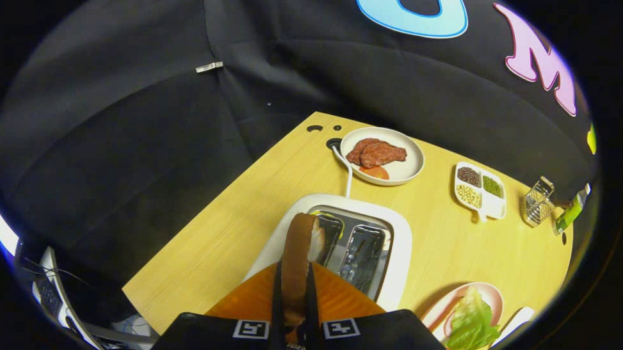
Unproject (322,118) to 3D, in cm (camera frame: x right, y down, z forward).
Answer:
(3.8, -21.8, 67.8)

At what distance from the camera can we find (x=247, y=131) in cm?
80.9

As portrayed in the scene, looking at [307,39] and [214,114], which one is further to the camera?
[214,114]

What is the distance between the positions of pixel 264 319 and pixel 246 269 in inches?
9.56

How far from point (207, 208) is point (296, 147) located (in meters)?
0.286

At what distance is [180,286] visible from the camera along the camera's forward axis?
240 mm

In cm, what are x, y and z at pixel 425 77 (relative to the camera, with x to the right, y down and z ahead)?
(31.2, -30.4, 44.7)

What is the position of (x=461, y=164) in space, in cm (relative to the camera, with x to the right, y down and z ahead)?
(40.0, -3.7, 45.2)

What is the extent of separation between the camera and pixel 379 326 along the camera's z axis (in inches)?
2.24

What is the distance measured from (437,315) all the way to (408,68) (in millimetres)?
623

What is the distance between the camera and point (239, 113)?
76.1 cm

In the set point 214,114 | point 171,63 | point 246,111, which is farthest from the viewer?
point 246,111

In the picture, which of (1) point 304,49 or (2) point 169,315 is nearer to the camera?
(2) point 169,315

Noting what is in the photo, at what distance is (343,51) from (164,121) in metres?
0.602

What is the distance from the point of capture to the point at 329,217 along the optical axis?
0.177 meters

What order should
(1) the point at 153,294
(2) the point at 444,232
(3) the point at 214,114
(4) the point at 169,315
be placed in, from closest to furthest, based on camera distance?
1. (4) the point at 169,315
2. (1) the point at 153,294
3. (2) the point at 444,232
4. (3) the point at 214,114

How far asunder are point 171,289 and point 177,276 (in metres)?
0.029

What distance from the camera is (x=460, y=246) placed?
29.8cm

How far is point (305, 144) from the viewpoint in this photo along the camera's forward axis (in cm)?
55.5

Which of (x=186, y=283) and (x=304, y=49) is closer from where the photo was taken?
(x=186, y=283)

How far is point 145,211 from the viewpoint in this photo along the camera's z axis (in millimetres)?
548

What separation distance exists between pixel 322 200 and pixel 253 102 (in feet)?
2.314

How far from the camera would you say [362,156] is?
468 millimetres
